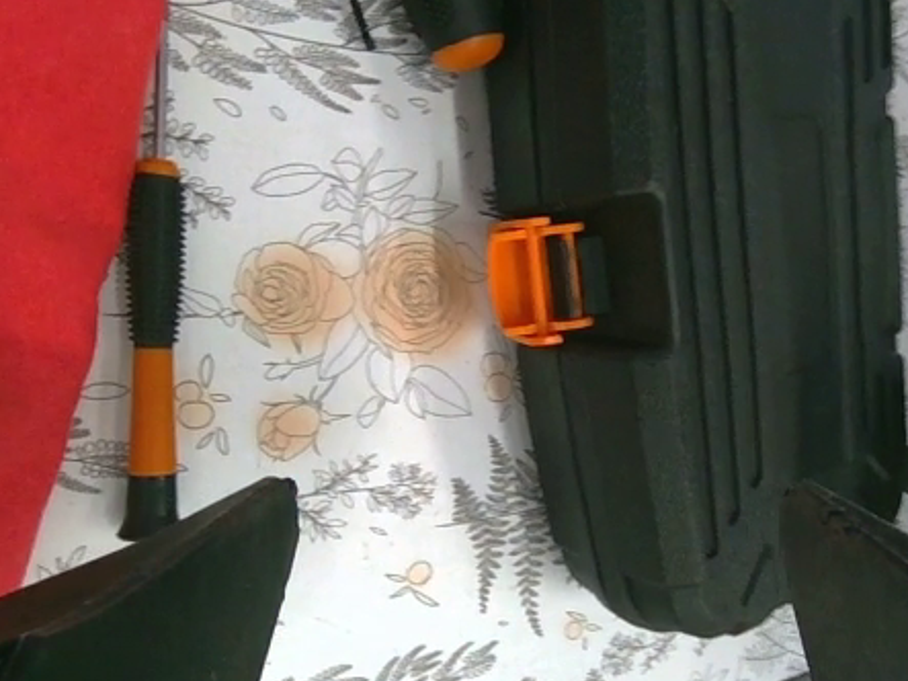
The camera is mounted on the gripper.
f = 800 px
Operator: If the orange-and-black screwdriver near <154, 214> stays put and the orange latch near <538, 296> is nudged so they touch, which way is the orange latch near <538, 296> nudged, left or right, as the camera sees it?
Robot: left
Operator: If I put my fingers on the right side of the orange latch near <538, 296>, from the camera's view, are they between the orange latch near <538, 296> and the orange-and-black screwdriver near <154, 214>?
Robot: no
